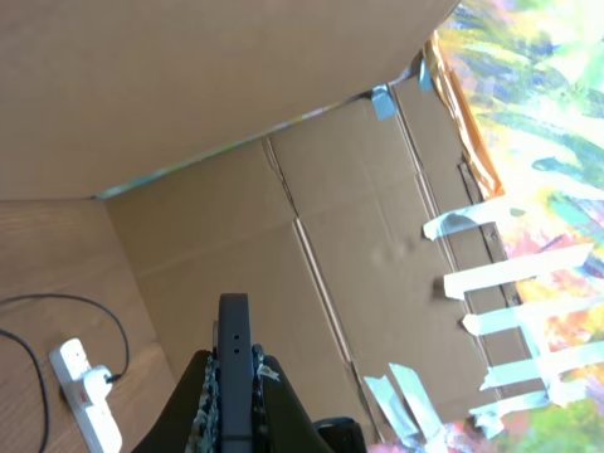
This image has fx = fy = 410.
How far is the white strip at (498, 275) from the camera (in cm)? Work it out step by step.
True size: about 32.9 cm
Endpoints: (444, 289), (589, 253)
Size in pixels = sqrt((589 - 444)^2 + (289 - 253)^2) = 149 px
Distance from the camera = focal length * true size / size in pixels = 410 * 32.9 / 149 = 90.5 cm
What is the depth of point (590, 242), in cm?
91.7
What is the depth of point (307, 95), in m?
0.787
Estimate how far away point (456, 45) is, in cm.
91.6
